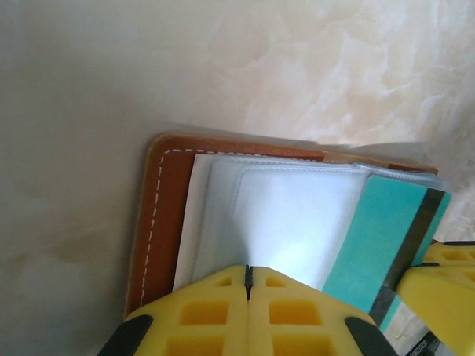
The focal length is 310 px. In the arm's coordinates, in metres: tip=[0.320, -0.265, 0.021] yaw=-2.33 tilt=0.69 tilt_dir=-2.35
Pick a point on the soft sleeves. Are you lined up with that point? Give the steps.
Soft sleeves: pixel (291, 215)
Going straight down, the gripper lands at: (233, 268)
Offset right in the picture ≈ 0.017 m
Offset up in the picture ≈ 0.019 m
Picture right, in the arm's axes = (cos(yaw), sin(yaw)) = (cos(-2.33), sin(-2.33)) = (-0.688, -0.725)
Picture up, in the arm's axes = (-sin(yaw), cos(yaw)) = (0.725, -0.688)
Move = offset right × picture right + offset up × picture up = 0.017 × (-0.688, -0.725) + 0.019 × (0.725, -0.688) = (0.002, -0.025) m
Goal = tip + move = (0.320, -0.265) + (0.002, -0.025) = (0.322, -0.290) m
Length of the move = √(0.002² + (-0.025)²) = 0.025 m
Lined up (within 0.02 m)? 0.025 ≥ 0.02, so no
